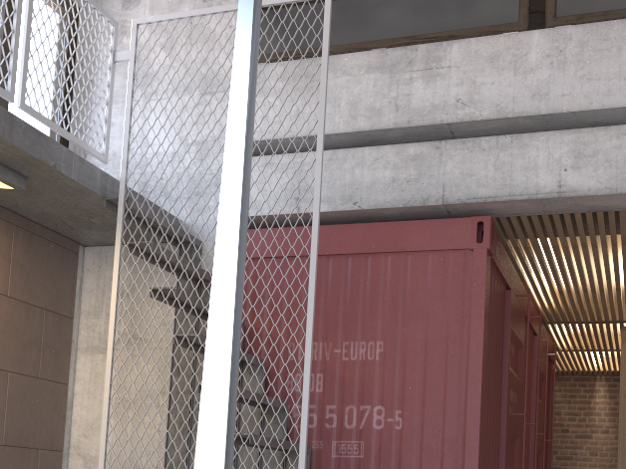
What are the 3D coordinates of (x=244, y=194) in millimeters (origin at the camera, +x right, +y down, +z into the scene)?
(-158, -88, 2101)

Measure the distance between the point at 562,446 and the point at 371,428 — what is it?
780cm

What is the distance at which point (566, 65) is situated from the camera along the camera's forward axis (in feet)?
19.5

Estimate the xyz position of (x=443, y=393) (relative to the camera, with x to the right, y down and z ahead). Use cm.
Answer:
(86, 104, 570)

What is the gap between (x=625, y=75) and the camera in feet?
19.0

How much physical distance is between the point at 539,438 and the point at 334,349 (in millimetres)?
3594

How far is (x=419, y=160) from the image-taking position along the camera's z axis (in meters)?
6.11

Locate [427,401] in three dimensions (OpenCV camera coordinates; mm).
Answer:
(760, 1097, 5717)

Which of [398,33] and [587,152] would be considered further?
[398,33]

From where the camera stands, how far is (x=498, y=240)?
20.8 feet

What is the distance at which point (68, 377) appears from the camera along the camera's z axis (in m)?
6.50

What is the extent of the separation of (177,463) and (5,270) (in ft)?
5.76

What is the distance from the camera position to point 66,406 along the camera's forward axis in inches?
254

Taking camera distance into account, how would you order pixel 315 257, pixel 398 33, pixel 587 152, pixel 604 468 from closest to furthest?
pixel 315 257
pixel 587 152
pixel 398 33
pixel 604 468

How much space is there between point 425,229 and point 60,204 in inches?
95.3

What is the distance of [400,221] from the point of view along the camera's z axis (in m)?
6.14

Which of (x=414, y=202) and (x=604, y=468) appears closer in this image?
(x=414, y=202)

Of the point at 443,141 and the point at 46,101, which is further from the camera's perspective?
the point at 46,101

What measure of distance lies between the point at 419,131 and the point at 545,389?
334 cm

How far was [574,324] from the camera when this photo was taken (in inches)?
370

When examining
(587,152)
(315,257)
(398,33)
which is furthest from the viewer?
(398,33)

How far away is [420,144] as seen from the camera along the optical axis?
20.2 ft

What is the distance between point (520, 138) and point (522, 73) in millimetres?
443
